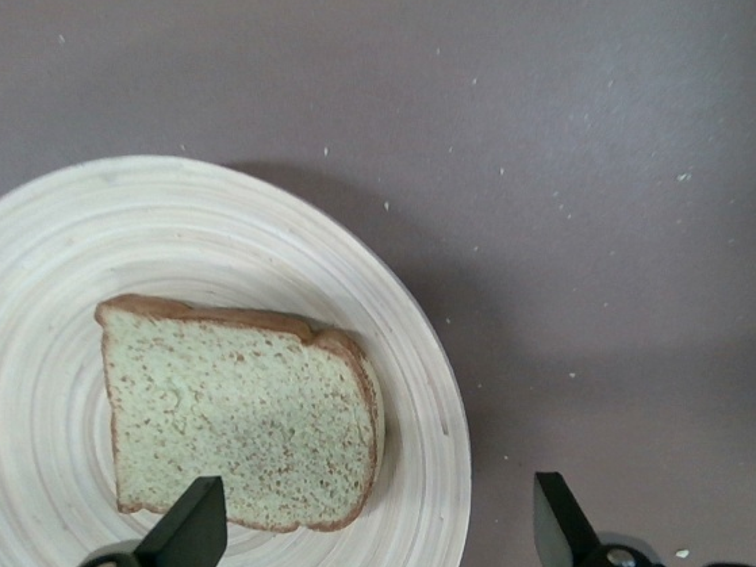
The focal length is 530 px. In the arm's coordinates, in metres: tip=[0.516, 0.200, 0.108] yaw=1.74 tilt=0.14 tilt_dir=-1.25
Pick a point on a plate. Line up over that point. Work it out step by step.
Plate: pixel (411, 357)
Where the gripper would land: (413, 399)
Gap right in the image: about 0.000 m
Gap up in the image: about 0.020 m
Image right, in the arm's axes = (cos(yaw), sin(yaw)) = (cos(1.74), sin(1.74)) = (-0.168, 0.986)
Image up, in the arm's axes = (-sin(yaw), cos(yaw)) = (-0.986, -0.168)
Move = gap right * image right + gap up * image up = 0.000 * (-0.168, 0.986) + 0.020 * (-0.986, -0.168) = (-0.020, -0.003) m
New position = tip + move = (0.516, 0.200) + (-0.020, -0.003) = (0.496, 0.197) m
Distance to move = sqrt((-0.020)^2 + (-0.003)^2) = 0.02022 m
Lined up already (within 0.02 m)? 0.02022 >= 0.02, so no
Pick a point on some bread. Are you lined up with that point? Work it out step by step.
Bread: pixel (235, 418)
Where the gripper would land: (413, 399)
Gap right in the image: about -0.088 m
Gap up in the image: about -0.013 m
Image right, in the arm's axes = (cos(yaw), sin(yaw)) = (cos(1.74), sin(1.74)) = (-0.168, 0.986)
Image up, in the arm's axes = (-sin(yaw), cos(yaw)) = (-0.986, -0.168)
Move = gap right * image right + gap up * image up = -0.088 * (-0.168, 0.986) + (-0.013) * (-0.986, -0.168) = (0.028, -0.085) m
New position = tip + move = (0.516, 0.200) + (0.028, -0.085) = (0.544, 0.115) m
Distance to move = sqrt(0.028^2 + (-0.085)^2) = 0.089 m
Lined up (within 0.02 m)? 0.089 >= 0.02, so no
